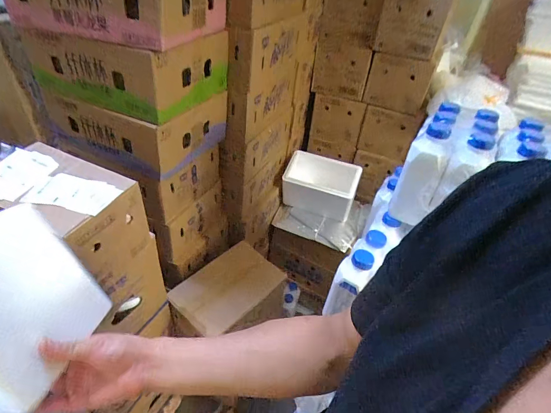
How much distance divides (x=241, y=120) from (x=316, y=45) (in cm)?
40.3

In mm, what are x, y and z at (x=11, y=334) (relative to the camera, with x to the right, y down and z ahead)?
(-258, 125, 315)

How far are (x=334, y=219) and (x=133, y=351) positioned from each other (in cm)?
105.7

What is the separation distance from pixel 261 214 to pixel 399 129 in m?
0.630

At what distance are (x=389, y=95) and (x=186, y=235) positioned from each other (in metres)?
0.858

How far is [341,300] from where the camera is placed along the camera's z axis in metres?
0.665

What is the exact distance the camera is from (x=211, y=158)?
3.392 feet

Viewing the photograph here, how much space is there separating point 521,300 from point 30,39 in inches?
39.28

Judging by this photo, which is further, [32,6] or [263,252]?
[263,252]

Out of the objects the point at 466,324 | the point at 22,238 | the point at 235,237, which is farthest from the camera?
the point at 235,237

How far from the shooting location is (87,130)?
85.4cm

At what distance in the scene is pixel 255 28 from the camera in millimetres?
802

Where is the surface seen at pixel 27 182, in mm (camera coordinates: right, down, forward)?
(-485, -47, 630)

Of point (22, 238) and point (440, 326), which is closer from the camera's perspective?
point (440, 326)

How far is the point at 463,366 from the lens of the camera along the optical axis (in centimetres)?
18.8

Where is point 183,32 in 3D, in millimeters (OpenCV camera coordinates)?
(-233, -442, 835)

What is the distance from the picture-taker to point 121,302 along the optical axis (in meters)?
0.761

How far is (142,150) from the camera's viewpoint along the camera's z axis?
0.811 m

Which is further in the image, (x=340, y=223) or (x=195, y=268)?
(x=340, y=223)

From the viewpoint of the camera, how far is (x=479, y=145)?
1.893 ft

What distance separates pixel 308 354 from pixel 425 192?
0.407 m

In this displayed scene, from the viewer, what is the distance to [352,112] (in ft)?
4.413

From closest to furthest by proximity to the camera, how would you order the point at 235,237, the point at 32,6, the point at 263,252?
the point at 32,6
the point at 235,237
the point at 263,252
